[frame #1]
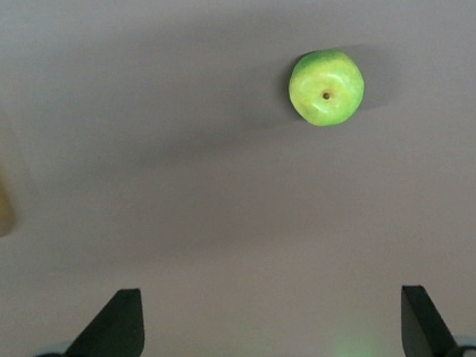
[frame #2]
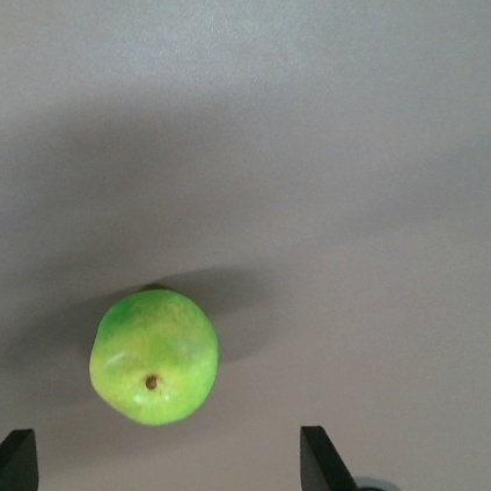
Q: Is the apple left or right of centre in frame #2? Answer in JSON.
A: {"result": "left"}
